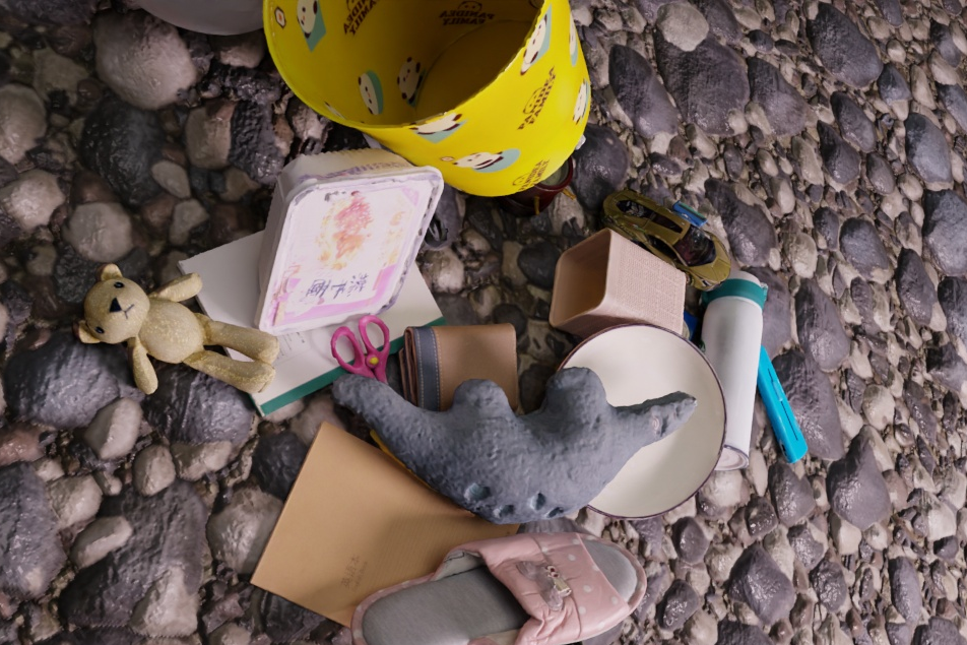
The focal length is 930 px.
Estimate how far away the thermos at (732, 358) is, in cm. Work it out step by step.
Opposite edges: (736, 269), (719, 471)
True span across the view: about 22.1 cm
Apparent span = sqrt((736 - 719)^2 + (471 - 269)^2) = 203 px
Depth = focal length * true span / apparent span = 930 * 22.1 / 203 = 101.2 cm
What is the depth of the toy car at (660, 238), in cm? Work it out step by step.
Opposite edges: (610, 194), (729, 276)
True span across the view: about 15.8 cm
Apparent span = sqrt((729 - 610)^2 + (276 - 194)^2) = 145 px
Depth = focal length * true span / apparent span = 930 * 15.8 / 145 = 101.3 cm
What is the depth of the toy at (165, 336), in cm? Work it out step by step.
Opposite edges: (77, 324), (279, 349)
True span across the view: about 16.0 cm
Apparent span = sqrt((279 - 77)^2 + (349 - 324)^2) = 204 px
Depth = focal length * true span / apparent span = 930 * 16.0 / 204 = 72.9 cm
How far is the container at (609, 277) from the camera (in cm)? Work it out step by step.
Opposite edges: (553, 283), (687, 283)
True span across the view: about 13.7 cm
Apparent span = 687 - 553 = 134 px
Depth = focal length * true span / apparent span = 930 * 13.7 / 134 = 95.1 cm
